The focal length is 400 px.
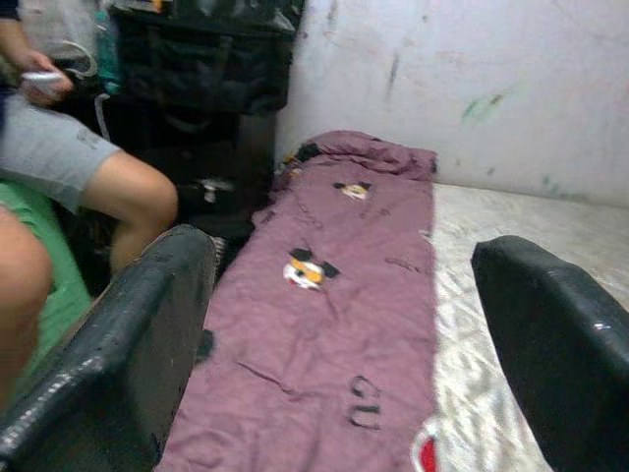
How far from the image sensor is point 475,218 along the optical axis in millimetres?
1162

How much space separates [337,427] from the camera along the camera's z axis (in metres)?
0.48

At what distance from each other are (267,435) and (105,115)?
0.98 m

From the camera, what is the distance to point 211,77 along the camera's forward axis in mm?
1003

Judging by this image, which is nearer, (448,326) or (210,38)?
(448,326)

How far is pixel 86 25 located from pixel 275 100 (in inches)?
26.61

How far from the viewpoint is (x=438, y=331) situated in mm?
710

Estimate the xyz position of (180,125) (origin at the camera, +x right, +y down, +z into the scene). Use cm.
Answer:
(-35.3, -28.1, 107.1)

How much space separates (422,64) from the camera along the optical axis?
4.220 ft

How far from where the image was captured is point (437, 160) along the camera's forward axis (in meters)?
1.40

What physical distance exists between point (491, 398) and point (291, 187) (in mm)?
801

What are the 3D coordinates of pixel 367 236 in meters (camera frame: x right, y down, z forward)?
(0.126, 0.012, 0.954)

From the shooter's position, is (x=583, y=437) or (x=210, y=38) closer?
(x=583, y=437)

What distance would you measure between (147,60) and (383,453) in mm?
1020

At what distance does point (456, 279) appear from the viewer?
2.838 feet

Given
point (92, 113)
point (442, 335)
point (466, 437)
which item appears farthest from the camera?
point (92, 113)

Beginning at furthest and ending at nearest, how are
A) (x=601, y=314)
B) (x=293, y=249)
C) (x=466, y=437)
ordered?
(x=293, y=249)
(x=466, y=437)
(x=601, y=314)

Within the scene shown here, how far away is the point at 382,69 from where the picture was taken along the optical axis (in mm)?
1312

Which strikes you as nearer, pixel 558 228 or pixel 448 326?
pixel 448 326

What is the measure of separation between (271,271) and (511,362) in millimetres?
741

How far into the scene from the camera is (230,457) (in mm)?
428

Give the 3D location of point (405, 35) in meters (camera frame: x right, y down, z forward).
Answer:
(0.288, -0.613, 1.262)

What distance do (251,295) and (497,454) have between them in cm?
44.6
